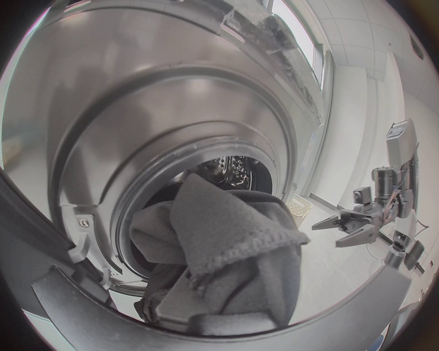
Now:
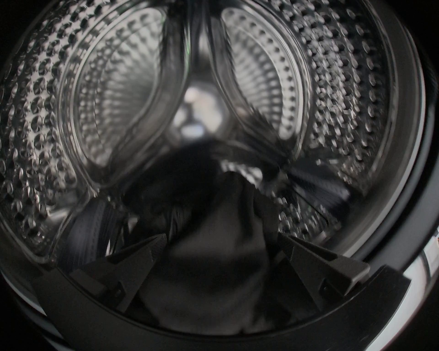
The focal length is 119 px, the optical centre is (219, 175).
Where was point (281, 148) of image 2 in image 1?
[215, 179]
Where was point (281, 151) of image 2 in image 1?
[215, 181]
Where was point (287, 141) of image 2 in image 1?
[219, 175]
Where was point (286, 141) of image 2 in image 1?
[218, 175]
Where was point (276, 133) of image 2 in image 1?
[211, 172]
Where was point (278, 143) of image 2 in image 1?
[213, 177]
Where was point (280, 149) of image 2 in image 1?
[215, 179]
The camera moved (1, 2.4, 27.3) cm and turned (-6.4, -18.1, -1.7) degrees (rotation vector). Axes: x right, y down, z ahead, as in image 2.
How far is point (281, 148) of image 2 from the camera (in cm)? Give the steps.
In image 1: (215, 179)
Lens distortion: too large to triangulate
Estimated depth ≈ 25.8 cm
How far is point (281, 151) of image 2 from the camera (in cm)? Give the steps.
In image 1: (215, 181)
Lens distortion: too large to triangulate
Estimated depth ≈ 26.2 cm
